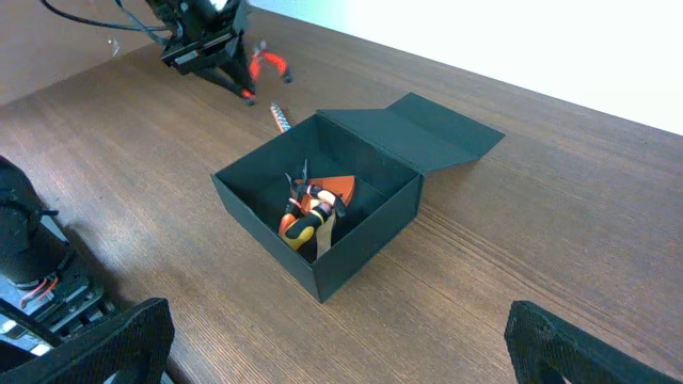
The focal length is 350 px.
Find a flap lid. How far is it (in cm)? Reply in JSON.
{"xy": [434, 139], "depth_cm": 57.3}
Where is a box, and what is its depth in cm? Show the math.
Pixel: (390, 144)
Opposite edges: (312, 115), (410, 221)
Apparent span = √((410 - 312)² + (221 - 115)²) = 144 px
Actual span ≈ 21.5 cm
Depth = focal length · actual span / apparent span = 350 · 21.5 / 144 = 52.3 cm
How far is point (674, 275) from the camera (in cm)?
40.0
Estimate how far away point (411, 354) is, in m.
0.359
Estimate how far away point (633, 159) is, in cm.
53.1
